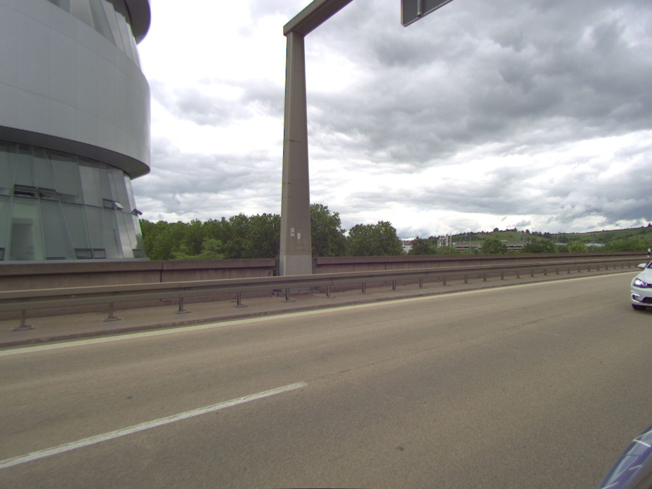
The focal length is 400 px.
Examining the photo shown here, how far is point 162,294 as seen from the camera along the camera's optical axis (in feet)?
25.7

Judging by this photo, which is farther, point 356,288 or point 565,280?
point 565,280

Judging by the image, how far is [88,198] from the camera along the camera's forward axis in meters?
27.9

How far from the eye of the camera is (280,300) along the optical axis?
32.8 feet

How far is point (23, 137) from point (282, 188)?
68.8ft

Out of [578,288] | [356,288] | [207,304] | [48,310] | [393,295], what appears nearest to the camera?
[48,310]

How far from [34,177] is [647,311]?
29424 millimetres

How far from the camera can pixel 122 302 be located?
28.0 feet

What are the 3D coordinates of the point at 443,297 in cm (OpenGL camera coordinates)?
(326, -142, -1133)

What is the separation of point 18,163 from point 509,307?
89.0ft

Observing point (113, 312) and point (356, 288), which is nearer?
point (113, 312)

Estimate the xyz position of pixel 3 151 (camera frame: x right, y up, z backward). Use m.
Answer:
(-18.60, 5.17, -23.10)

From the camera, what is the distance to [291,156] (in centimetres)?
1117

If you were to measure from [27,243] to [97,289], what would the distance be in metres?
20.7

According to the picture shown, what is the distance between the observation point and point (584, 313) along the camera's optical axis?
28.6ft

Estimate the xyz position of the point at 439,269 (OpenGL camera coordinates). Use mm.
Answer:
(3732, -785, -13425)

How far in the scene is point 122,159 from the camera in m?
31.0

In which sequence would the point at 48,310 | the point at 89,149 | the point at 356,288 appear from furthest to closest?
the point at 89,149 → the point at 356,288 → the point at 48,310

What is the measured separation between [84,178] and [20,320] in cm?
2415

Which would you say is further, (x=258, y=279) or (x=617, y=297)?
(x=617, y=297)

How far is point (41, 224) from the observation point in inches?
943

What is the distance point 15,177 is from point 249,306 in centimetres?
2234

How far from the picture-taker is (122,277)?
8.58 metres
